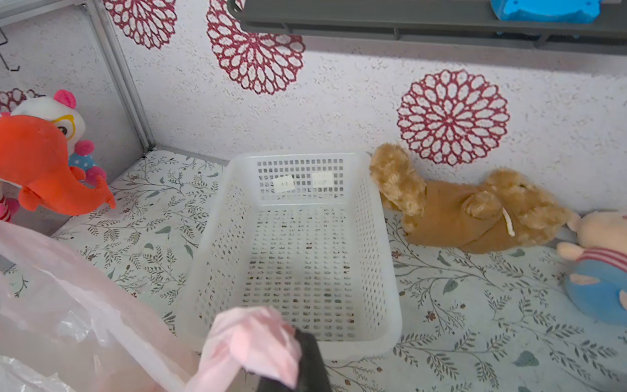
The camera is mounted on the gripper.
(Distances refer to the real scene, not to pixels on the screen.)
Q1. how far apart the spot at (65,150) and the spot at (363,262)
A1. 0.546 m.

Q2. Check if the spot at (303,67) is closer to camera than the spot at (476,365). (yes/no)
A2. No.

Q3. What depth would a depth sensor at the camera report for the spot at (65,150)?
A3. 0.567 m.

